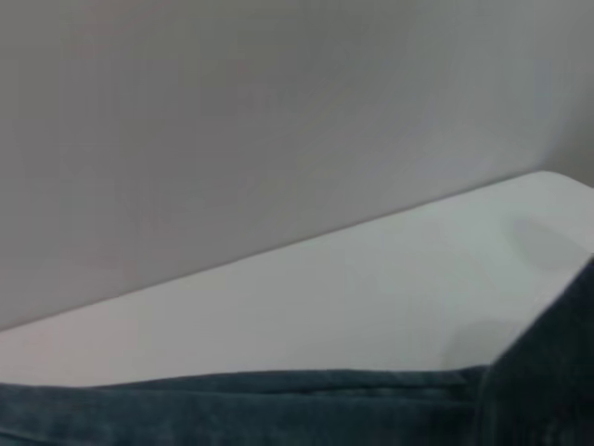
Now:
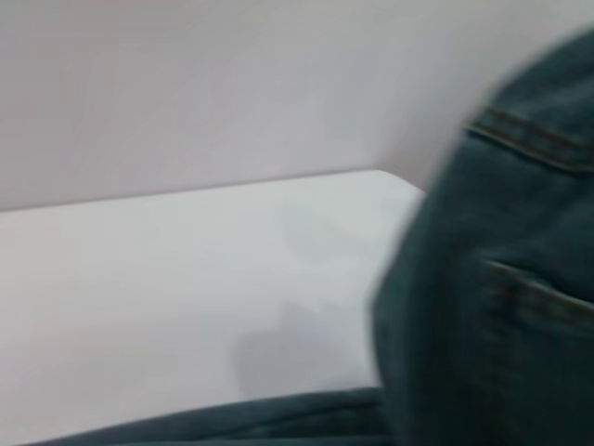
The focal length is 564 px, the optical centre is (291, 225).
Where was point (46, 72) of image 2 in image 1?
[272, 140]
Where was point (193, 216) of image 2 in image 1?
[392, 250]
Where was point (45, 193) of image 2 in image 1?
[265, 244]
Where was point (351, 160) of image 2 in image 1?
[522, 168]
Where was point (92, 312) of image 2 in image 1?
[340, 360]
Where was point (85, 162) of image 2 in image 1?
[297, 211]
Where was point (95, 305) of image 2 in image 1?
[340, 352]
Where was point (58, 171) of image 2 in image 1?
[276, 223]
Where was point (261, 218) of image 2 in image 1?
[453, 245]
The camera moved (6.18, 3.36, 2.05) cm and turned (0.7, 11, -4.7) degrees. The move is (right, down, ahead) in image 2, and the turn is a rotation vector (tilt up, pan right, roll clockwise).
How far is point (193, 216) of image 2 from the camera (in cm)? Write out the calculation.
Same point in image 1: (392, 250)
Lens distortion: small
Corrected for the turn = (392, 250) rotated by (-0.7, -11, 4.7) degrees = (280, 260)
Disparity in x = 280 − 193 = 87 px
Pixels from centre = 280 − 291 = -11 px
Depth = (focal length × move right − pixels from centre × move ahead) ÷ disparity = (564 × 6.18 − (-11) × 2.05) ÷ 87 = (3485.52 − (-22.55)) ÷ 87 = 3508.07 ÷ 87 = 40.3 cm
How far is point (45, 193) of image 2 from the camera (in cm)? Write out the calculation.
Same point in image 1: (265, 244)
Lens distortion: small
Corrected for the turn = (265, 244) rotated by (-0.7, -11, 4.7) degrees = (152, 245)
Disparity in x = 152 − 45 = 107 px
Pixels from centre = 152 − 291 = -139 px
Depth = (focal length × move right − pixels from centre × move ahead) ÷ disparity = (564 × 6.18 − (-139) × 2.05) ÷ 107 = (3485.52 − (-284.95)) ÷ 107 = 3770.47 ÷ 107 = 35.2 cm
